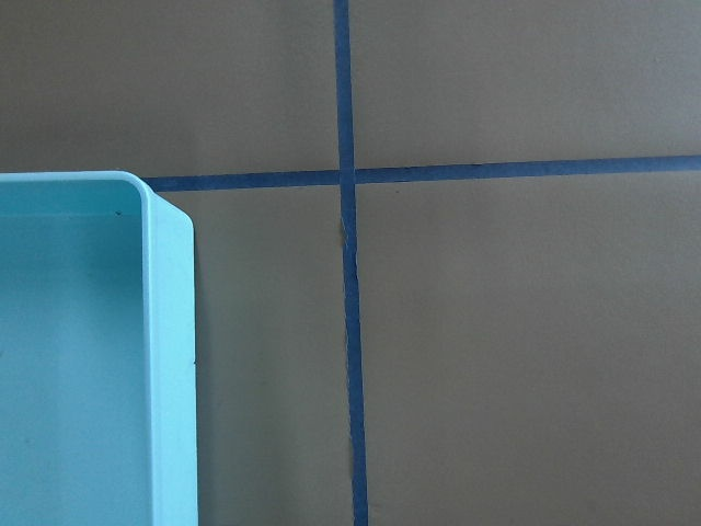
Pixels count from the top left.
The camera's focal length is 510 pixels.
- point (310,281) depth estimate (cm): 35
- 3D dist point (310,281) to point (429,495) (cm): 17
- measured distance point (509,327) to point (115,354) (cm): 27
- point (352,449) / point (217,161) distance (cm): 22
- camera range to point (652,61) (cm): 35
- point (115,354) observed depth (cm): 34
